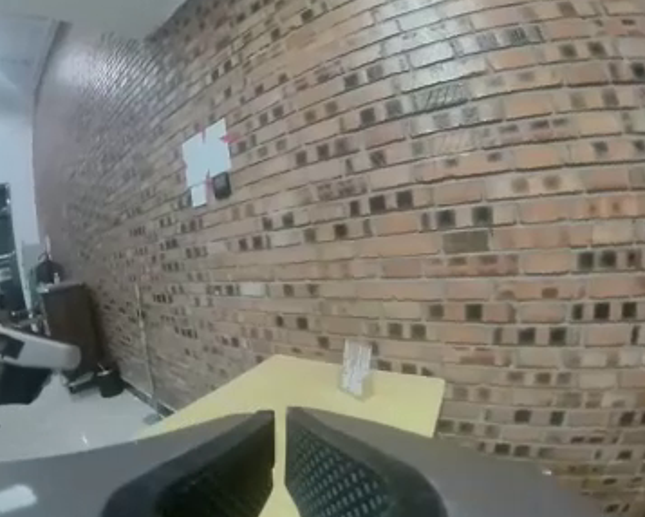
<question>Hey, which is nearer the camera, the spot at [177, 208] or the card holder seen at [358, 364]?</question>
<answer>Comparing how far the spot at [177, 208] and the card holder seen at [358, 364] are from the camera, the nearer is the card holder seen at [358, 364].</answer>
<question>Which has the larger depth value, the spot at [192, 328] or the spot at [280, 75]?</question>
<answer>Comparing the spot at [280, 75] and the spot at [192, 328], the more distant object is the spot at [192, 328].</answer>
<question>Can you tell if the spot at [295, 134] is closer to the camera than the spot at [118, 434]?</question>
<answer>Yes</answer>
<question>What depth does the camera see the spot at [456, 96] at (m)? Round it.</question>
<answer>The distance from the camera to the spot at [456, 96] is 0.62 m.</answer>
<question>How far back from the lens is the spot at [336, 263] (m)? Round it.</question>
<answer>Measured from the camera, the spot at [336, 263] is 0.84 m away.</answer>
